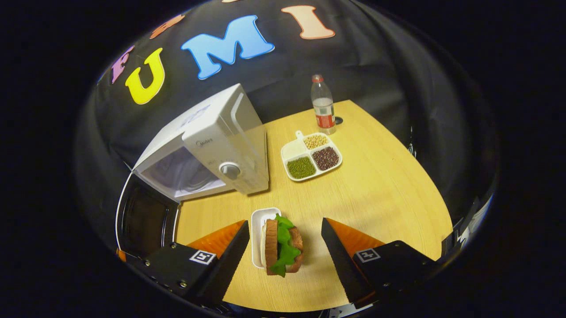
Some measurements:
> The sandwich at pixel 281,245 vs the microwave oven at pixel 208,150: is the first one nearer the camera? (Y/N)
Y
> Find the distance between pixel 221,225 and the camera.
I'd estimate 33.7 cm.
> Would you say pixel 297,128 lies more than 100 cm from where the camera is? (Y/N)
N
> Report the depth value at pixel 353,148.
37.3 cm or so.
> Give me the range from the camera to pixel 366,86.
About 49.8 cm.
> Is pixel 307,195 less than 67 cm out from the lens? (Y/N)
Y
